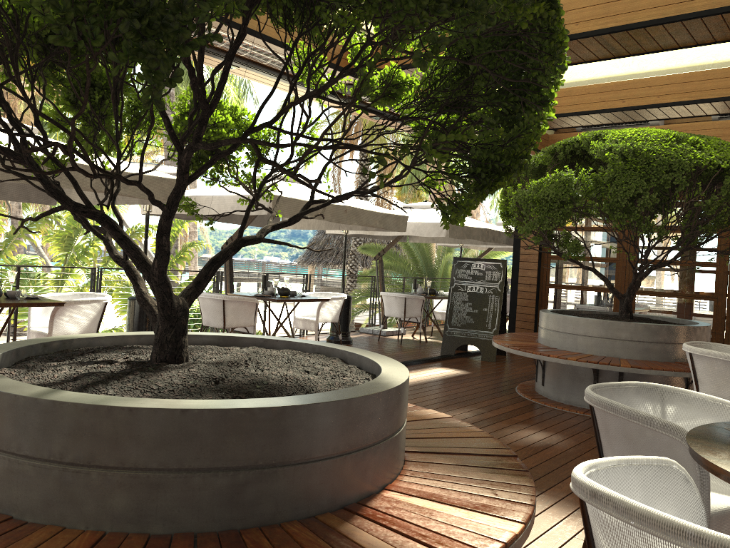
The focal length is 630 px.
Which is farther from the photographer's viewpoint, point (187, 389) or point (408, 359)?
point (408, 359)

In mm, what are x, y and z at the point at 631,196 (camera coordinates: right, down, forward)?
(2139, -524, 5078)

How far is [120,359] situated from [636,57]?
7158mm

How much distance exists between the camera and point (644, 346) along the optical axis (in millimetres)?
5662

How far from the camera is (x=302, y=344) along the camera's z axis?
3.06 m

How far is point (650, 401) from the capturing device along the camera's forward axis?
2871mm

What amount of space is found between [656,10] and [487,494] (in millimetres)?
3647

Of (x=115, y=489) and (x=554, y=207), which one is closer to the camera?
(x=115, y=489)

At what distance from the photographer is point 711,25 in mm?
4237

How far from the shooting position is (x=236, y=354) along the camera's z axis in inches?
101

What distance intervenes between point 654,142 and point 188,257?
10.4 meters

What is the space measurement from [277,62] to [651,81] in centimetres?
374

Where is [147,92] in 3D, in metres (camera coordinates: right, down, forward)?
(-0.41, -0.32, 1.21)

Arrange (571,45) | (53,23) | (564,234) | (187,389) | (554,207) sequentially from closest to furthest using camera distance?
(53,23), (187,389), (571,45), (554,207), (564,234)

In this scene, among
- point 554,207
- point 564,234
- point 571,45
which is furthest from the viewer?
point 564,234

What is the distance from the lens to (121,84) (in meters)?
2.80

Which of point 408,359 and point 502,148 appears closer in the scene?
point 502,148

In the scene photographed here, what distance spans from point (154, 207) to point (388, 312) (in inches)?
157

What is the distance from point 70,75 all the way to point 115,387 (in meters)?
1.71

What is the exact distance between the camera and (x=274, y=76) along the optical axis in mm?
5946

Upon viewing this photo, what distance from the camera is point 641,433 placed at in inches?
93.8

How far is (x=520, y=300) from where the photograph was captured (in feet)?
32.9

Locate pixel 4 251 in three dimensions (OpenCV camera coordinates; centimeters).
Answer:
(-649, -19, 1138)
